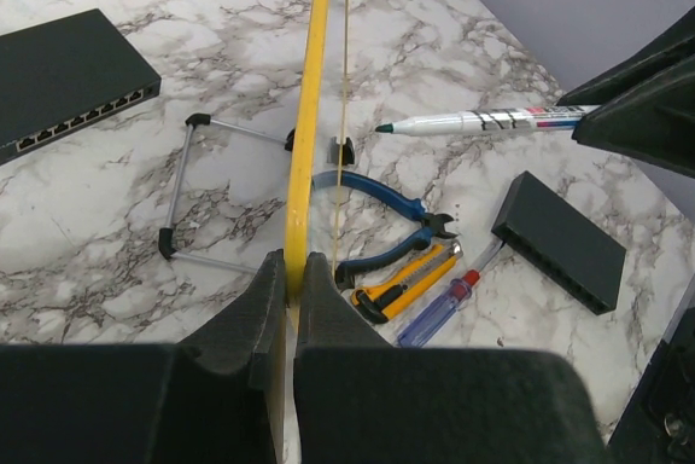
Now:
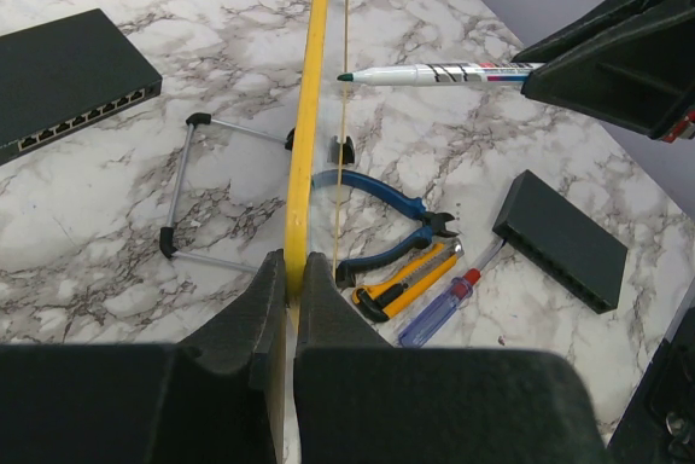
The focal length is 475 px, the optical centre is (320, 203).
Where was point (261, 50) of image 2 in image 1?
[260, 50]
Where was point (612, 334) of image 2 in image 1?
[610, 335]
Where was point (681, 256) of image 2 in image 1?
[679, 257]
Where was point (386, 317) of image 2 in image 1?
[385, 318]
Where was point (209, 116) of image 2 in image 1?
[208, 117]
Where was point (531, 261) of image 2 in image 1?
[530, 262]
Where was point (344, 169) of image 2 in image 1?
[343, 170]
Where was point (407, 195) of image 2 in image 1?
[406, 196]
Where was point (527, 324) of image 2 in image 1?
[526, 325]
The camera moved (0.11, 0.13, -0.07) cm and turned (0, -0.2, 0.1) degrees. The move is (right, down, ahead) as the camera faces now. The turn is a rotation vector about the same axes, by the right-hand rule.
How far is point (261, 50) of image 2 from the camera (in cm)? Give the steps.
Match in image 1: (260, 50)
Lens distortion: small
Without the rotation = (260, 50) rotated by (0, 0.2, -0.1) degrees = (261, 50)
Parallax in x = 261 − 261 = 0 px, too small to triangulate
Estimated depth ≈ 54.7 cm
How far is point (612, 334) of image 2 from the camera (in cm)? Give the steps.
Match in image 1: (610, 335)
Lens distortion: small
Without the rotation = (610, 335) rotated by (0, 0.2, -0.1) degrees = (613, 335)
Parallax in x = 613 − 612 = 1 px, too small to triangulate
Estimated depth ≈ 53.2 cm
